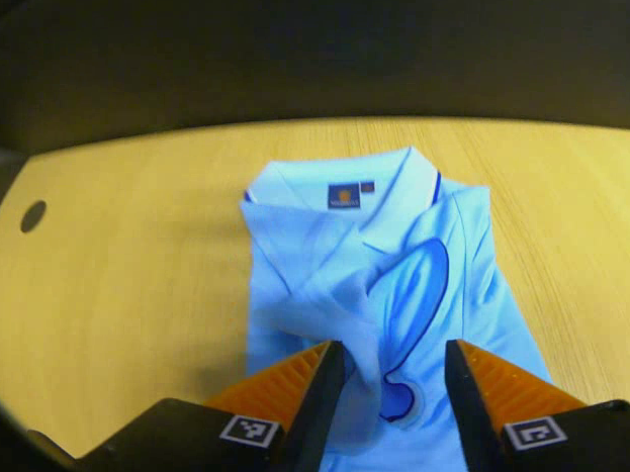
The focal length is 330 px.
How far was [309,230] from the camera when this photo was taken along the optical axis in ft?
0.822

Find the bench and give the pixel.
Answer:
[137,258]

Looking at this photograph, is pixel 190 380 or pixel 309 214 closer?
pixel 190 380

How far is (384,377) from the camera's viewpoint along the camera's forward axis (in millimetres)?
166

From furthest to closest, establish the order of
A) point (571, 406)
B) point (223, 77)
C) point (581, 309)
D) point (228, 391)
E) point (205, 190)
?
1. point (205, 190)
2. point (223, 77)
3. point (581, 309)
4. point (228, 391)
5. point (571, 406)

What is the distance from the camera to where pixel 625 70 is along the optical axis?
0.582ft

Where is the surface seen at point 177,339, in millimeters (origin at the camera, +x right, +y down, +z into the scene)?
(-101, 83, 205)

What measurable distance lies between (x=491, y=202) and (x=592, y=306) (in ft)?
0.441

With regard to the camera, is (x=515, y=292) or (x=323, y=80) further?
(x=323, y=80)

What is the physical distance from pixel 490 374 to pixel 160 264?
0.243 m

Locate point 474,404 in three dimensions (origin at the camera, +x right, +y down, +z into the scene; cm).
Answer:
(4.8, 6.8, 8.6)

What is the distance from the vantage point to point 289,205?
0.891 feet

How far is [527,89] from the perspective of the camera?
0.243 meters

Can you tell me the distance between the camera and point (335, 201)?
27.4 centimetres

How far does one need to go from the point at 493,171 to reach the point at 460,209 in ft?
0.283

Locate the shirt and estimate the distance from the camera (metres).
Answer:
(399, 278), 0.191 metres

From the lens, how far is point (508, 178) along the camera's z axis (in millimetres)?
261

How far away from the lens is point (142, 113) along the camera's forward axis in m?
0.308

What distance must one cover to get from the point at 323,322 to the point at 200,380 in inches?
3.85
